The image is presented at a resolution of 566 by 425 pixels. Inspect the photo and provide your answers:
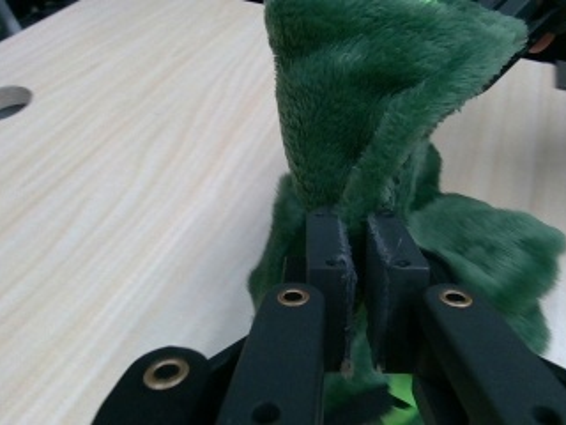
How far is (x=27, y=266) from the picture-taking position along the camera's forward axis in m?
0.23

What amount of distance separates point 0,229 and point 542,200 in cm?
34.6

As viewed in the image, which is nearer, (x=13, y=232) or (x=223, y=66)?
(x=13, y=232)

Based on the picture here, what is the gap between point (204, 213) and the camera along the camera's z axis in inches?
9.83

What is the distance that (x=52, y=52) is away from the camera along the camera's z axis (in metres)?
0.39

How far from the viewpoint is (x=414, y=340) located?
7.4 cm

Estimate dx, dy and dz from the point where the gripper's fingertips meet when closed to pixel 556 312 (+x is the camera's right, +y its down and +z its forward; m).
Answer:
(0.126, 0.046, 0.080)

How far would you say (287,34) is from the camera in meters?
0.10

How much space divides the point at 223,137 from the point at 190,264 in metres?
0.11

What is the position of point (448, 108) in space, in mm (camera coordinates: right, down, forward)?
(39, -25, 88)

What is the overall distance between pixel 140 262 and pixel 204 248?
36 mm

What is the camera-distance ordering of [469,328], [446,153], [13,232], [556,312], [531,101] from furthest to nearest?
1. [531,101]
2. [446,153]
3. [13,232]
4. [556,312]
5. [469,328]

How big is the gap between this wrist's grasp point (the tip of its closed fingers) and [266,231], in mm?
129

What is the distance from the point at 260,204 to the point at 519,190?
0.17m

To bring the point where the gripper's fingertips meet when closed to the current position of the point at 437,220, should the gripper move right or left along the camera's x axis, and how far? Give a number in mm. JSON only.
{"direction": "right", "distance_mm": 39}

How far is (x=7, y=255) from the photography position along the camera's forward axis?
0.784ft

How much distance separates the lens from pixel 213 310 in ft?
0.68

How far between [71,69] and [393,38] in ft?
1.20

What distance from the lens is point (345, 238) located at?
0.296 ft

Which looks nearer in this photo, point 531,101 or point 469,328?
point 469,328

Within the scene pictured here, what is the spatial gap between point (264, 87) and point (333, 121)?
0.825ft

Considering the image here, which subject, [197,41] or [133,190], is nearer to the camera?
[133,190]

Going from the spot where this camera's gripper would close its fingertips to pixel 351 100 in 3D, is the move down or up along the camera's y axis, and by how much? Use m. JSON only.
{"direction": "up", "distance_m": 0.036}

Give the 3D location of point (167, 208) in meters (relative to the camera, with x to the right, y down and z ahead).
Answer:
(-0.074, -0.003, 0.255)

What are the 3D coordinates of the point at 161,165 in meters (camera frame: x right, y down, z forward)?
(-0.085, -0.033, 0.280)

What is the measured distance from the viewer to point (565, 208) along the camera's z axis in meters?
0.23

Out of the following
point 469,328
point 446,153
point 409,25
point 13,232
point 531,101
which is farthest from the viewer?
point 531,101
